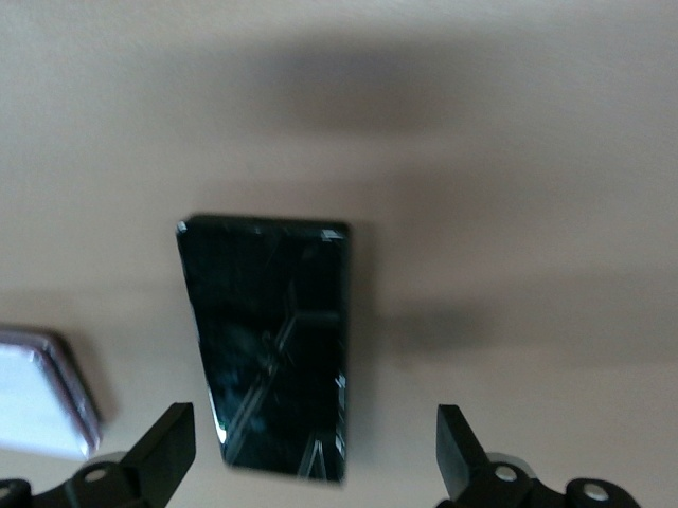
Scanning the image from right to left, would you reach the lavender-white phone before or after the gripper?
after
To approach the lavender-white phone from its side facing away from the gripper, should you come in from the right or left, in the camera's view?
left
